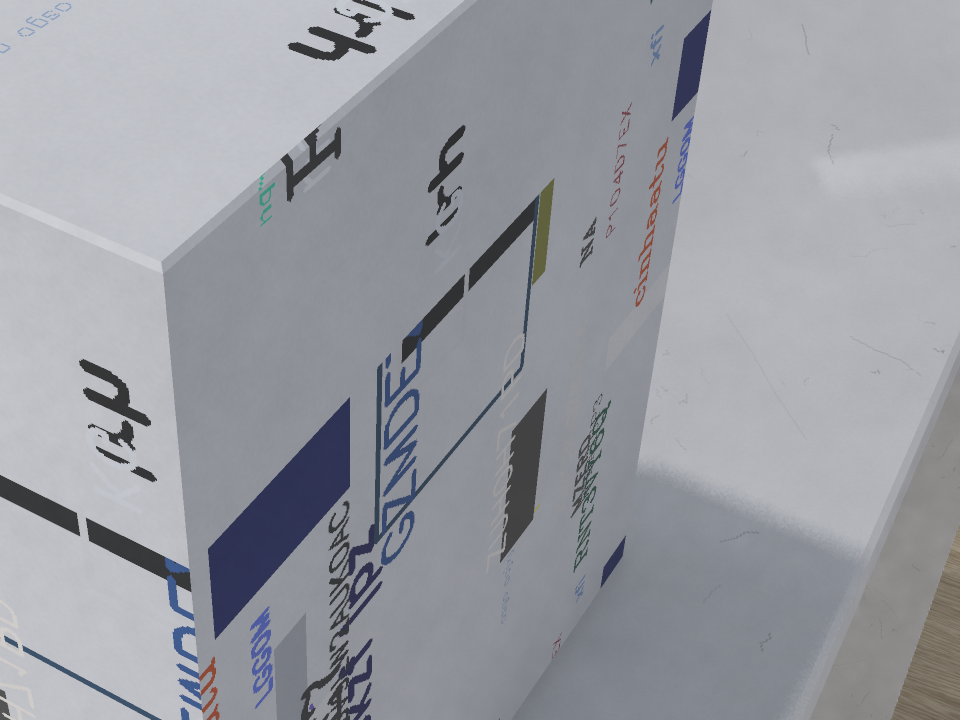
<question>Tell me the distance between the camera and point 671,414. No need to be exact. Tell me briefly.</question>
<answer>About 47 centimeters from the camera.</answer>
<question>Tell me the distance between the camera and point 157,178. No need to be exact. Tell me briefly.</question>
<answer>About 20 centimeters from the camera.</answer>
<question>Tell me the distance between the camera and point 345,559. No need to be exact. Tell me briefly.</question>
<answer>About 27 centimeters from the camera.</answer>
<question>Tell me the distance between the camera and point 757,305. No need to be exact. Tell me briefly.</question>
<answer>About 51 centimeters from the camera.</answer>
